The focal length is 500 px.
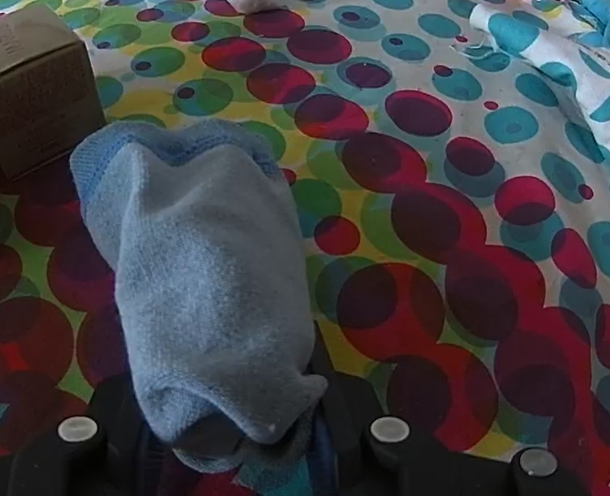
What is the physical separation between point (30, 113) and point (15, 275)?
0.174ft

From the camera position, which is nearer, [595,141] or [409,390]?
[409,390]

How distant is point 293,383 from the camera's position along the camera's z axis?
0.09 metres

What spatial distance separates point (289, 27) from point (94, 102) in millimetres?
113

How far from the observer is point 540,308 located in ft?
0.49

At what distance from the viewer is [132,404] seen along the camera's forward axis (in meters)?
0.08

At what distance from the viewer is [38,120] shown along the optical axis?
0.14 metres

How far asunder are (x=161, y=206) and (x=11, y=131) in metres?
0.09

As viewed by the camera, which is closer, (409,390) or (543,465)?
(543,465)

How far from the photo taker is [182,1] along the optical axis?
234 mm

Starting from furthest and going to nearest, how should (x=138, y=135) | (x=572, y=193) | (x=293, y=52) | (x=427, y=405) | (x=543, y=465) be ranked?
(x=293, y=52) > (x=572, y=193) > (x=427, y=405) > (x=138, y=135) > (x=543, y=465)

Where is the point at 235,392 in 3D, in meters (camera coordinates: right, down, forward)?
(-0.011, 0.024, 0.080)

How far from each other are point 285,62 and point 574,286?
149 millimetres

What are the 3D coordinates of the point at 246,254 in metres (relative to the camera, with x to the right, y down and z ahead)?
(-0.011, 0.001, 0.093)

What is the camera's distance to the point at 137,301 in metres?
0.09

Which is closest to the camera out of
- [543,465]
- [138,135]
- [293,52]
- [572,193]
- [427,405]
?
[543,465]

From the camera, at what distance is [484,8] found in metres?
0.21

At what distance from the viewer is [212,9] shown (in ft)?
0.76

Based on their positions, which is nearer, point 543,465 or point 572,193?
point 543,465

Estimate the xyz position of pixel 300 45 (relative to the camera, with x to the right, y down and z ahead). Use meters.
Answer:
(0.000, -0.093, 0.217)

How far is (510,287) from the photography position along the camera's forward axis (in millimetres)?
152

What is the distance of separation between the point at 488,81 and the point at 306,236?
127 mm
